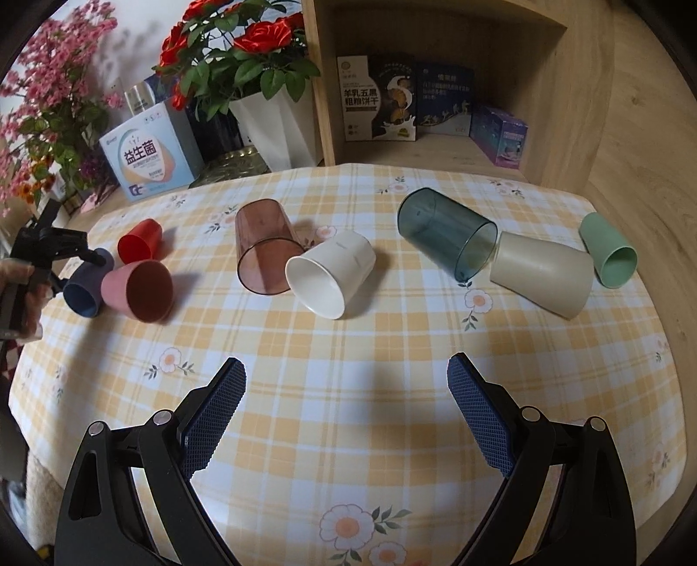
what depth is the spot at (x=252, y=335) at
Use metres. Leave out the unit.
0.245
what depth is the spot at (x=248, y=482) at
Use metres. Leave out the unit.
0.159
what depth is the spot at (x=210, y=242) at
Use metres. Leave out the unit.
0.345
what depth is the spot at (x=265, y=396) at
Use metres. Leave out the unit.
0.206
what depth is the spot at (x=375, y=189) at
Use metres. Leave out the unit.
0.390
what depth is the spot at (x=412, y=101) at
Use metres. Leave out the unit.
0.490
